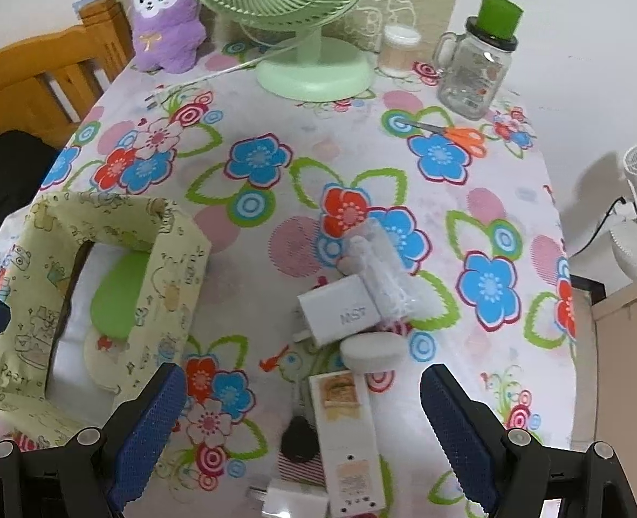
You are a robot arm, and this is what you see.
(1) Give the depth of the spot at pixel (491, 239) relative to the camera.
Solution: 33 cm.
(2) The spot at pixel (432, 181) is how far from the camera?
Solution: 36 cm.
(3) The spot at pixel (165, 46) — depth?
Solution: 40 cm.
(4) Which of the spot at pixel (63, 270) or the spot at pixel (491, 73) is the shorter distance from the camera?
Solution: The spot at pixel (63, 270).
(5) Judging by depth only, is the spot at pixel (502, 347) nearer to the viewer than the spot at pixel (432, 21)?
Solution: Yes.
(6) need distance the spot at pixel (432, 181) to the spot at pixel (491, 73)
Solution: 18 cm.
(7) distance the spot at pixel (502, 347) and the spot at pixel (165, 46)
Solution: 60 cm.
